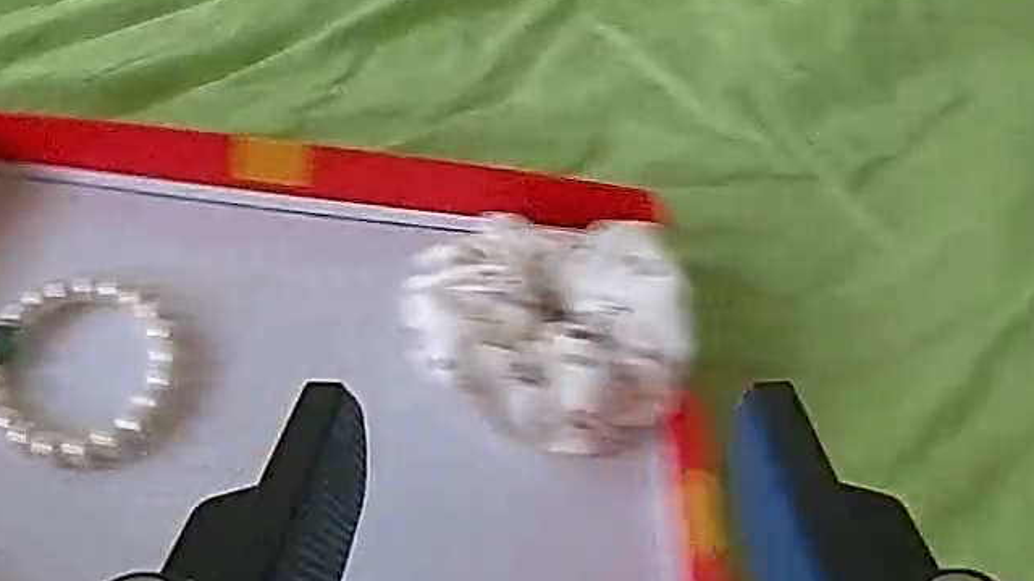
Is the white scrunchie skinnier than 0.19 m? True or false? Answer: True.
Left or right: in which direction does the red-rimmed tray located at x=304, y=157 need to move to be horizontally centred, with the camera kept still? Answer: Right.
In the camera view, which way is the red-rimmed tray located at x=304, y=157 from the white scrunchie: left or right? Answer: Left.
